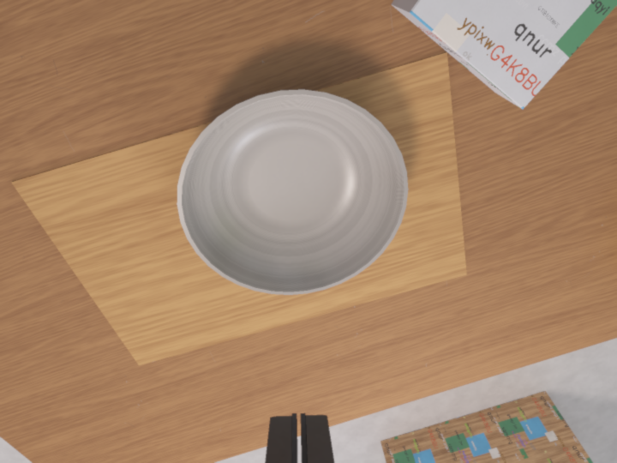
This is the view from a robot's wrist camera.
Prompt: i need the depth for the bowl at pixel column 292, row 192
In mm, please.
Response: Approx. 361 millimeters

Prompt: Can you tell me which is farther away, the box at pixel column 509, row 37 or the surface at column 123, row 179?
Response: The surface at column 123, row 179

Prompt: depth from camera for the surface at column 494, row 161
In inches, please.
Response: Approx. 14.7 inches

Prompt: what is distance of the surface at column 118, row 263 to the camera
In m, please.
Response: Approx. 0.382 meters

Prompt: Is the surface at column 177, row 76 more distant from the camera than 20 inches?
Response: No

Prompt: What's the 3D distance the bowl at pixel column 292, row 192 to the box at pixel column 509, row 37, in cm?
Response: Approx. 17.9 centimeters

